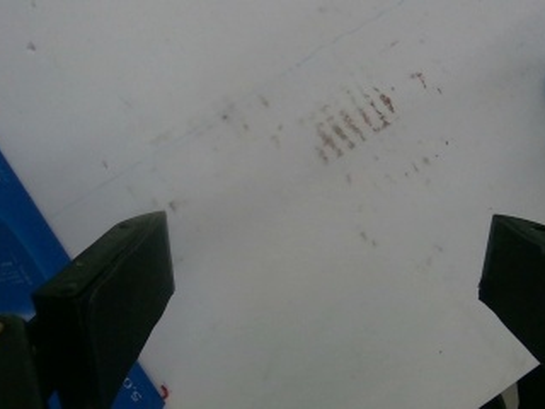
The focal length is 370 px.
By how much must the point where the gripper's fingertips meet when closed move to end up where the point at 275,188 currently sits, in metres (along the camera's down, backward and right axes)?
(-0.020, -0.166, -0.012)

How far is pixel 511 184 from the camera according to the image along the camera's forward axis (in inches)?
11.22

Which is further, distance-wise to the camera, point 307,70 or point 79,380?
point 307,70

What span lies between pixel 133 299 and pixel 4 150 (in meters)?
0.26

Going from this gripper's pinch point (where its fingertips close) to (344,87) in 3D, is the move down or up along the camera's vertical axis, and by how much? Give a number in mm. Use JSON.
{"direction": "up", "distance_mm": 98}

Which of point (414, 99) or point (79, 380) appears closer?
point (79, 380)

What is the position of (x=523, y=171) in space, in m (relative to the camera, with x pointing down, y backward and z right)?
(-0.027, -0.286, 0.201)

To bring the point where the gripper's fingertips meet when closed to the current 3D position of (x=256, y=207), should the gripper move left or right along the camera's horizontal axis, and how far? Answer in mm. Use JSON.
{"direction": "left", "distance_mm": 26}

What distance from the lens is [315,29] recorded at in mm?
285

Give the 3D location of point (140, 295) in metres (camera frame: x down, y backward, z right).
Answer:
(0.020, -0.081, -0.029)

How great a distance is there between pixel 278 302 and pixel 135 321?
0.20 metres

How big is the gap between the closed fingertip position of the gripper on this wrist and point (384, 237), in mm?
182

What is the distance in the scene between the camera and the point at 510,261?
0.08 m

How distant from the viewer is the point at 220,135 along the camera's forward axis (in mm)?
279

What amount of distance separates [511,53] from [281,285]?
261 millimetres

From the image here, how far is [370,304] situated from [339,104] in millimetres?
154

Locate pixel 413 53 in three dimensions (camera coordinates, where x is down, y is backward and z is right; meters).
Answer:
(-0.119, -0.287, 0.111)

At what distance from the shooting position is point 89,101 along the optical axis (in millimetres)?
277

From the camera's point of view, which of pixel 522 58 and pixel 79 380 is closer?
pixel 79 380

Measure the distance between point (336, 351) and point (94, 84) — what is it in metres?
0.27

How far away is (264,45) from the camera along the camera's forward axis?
28.3 centimetres

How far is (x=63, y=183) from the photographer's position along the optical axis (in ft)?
0.90

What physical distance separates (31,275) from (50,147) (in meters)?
0.10

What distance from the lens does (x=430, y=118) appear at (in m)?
0.28

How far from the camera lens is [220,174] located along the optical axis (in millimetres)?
278
